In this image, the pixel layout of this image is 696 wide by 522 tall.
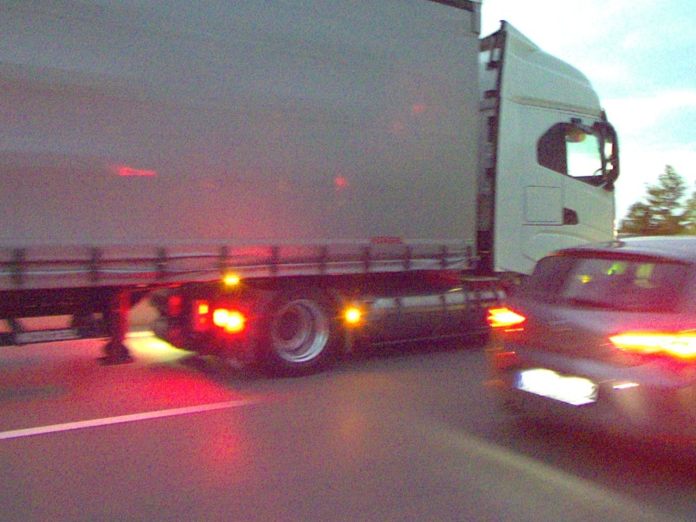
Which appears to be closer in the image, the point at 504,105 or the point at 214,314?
the point at 214,314

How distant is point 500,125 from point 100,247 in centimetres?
522

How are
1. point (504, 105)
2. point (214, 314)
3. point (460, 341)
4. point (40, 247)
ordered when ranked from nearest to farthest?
point (460, 341), point (40, 247), point (214, 314), point (504, 105)

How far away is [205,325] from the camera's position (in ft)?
18.9

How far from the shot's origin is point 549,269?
3.24m

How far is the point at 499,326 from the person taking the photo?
2940mm

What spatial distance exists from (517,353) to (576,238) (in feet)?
4.06

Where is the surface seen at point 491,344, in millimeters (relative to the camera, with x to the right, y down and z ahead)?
(627, 351, 2895)

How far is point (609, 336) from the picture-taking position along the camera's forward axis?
10.6 feet

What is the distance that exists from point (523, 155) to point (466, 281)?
524cm

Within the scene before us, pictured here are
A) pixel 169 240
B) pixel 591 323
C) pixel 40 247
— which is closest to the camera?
pixel 591 323

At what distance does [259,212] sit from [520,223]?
3.61m

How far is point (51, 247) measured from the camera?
4952 millimetres

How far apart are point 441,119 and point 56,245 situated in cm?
428

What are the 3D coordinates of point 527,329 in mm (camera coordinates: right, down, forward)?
(823, 302, 3025)

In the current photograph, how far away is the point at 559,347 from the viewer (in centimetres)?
304

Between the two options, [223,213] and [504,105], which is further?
[504,105]

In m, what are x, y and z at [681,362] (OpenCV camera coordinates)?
(1.69, 0.49, 3.39)

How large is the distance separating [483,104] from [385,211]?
5.51 ft

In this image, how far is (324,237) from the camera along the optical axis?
631 centimetres

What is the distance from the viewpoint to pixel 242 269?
585cm

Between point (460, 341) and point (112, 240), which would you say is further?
point (112, 240)

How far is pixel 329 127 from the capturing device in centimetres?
635
